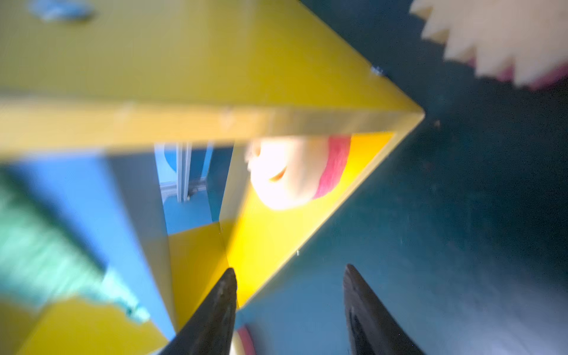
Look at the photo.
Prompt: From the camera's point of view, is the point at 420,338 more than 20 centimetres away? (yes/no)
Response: No.

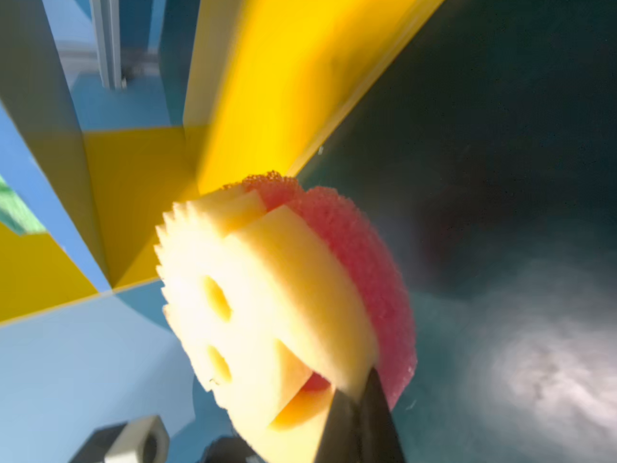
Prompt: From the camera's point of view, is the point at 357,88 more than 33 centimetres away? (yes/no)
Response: No.

